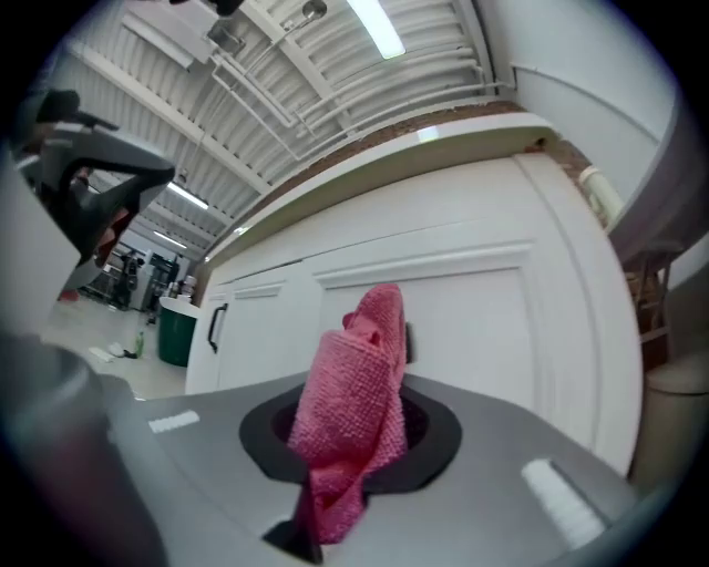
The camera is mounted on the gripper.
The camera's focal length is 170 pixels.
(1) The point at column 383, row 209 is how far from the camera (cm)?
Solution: 19.8 centimeters or so.
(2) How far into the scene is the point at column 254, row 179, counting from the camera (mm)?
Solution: Close to 2280 millimeters.
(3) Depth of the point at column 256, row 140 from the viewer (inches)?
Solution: The camera is 67.7 inches from the point at column 256, row 140.
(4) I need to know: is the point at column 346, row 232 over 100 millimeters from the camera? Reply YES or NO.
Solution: YES
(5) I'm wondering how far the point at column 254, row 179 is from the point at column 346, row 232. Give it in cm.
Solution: It comes to 314.8 centimeters.
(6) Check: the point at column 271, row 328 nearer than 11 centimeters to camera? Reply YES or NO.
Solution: NO
